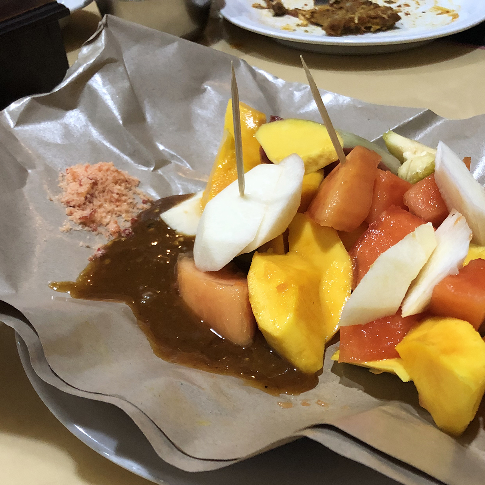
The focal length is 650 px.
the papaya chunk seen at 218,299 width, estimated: 0.028 meters
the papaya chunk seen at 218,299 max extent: 0.049 meters
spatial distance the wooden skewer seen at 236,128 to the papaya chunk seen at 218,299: 0.075 meters
